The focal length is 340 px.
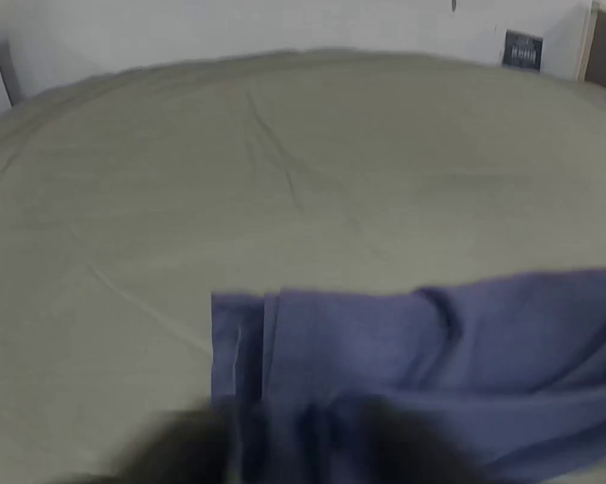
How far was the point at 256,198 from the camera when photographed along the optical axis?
0.31m

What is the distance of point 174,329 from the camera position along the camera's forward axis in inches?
8.19

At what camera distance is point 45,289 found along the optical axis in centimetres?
23.2

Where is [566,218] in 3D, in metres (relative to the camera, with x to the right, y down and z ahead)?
(0.273, -0.026, 0.287)

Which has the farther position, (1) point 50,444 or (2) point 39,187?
(2) point 39,187

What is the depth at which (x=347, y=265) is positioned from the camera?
24.8 cm

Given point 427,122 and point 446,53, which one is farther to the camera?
point 446,53

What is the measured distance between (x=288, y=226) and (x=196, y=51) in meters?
0.98

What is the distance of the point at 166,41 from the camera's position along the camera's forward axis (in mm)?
938

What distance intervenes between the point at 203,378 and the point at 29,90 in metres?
1.44

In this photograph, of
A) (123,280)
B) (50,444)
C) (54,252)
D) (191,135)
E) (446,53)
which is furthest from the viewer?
(446,53)

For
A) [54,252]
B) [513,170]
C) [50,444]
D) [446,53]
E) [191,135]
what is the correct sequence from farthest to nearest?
[446,53] > [191,135] > [513,170] > [54,252] > [50,444]

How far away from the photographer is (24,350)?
0.19m

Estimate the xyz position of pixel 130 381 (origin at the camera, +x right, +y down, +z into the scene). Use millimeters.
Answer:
(-105, 84, 179)

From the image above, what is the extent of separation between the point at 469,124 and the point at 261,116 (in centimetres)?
30.9

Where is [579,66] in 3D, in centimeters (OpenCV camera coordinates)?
(109.4, -70.7, 94.3)

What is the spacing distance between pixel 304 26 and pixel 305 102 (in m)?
0.63

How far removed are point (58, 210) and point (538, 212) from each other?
512mm

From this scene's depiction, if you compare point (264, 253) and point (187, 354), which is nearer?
point (187, 354)

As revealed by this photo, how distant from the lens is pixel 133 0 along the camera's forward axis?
83.5cm

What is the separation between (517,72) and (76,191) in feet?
3.68

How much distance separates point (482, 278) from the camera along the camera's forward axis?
0.23 metres

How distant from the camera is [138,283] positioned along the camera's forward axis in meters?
0.24
